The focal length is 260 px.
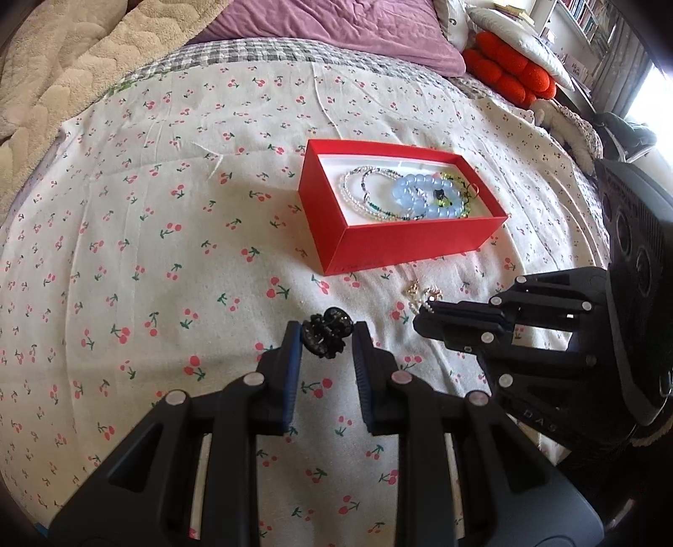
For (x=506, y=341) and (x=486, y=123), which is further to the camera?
(x=486, y=123)

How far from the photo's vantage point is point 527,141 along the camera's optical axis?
393 mm

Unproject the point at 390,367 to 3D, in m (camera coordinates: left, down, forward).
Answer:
(-0.023, 0.036, 0.084)

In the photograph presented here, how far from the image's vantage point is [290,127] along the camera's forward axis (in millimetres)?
264

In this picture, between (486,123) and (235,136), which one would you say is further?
(486,123)

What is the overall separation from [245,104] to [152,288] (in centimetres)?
25.4

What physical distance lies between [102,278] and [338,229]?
18.6cm

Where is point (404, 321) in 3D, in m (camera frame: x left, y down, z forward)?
(-0.060, 0.043, 0.187)

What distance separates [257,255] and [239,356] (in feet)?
0.231

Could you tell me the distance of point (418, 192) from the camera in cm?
21.2

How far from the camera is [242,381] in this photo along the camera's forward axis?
75 mm

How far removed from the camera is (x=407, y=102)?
360 millimetres

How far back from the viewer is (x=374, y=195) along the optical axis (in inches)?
7.74

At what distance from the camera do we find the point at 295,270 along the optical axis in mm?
177

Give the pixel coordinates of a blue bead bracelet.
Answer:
(425,198)

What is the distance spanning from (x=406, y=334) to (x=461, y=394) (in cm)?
6.9

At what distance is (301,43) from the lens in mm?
367

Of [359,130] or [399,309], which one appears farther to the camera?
[359,130]
